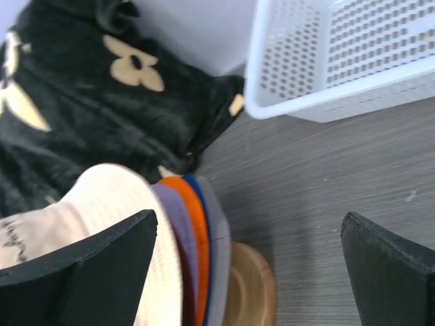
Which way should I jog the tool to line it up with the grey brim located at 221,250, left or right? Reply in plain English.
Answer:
To line up with the grey brim located at 221,250, the gripper must shift left.
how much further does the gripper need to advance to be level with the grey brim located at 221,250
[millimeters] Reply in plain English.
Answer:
Along where the gripper points, the separation between its tips and the grey brim located at 221,250 is 59 mm.
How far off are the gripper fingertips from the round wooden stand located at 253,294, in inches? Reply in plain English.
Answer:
From the fingertips, the distance to the round wooden stand located at 253,294 comes to 10 in.
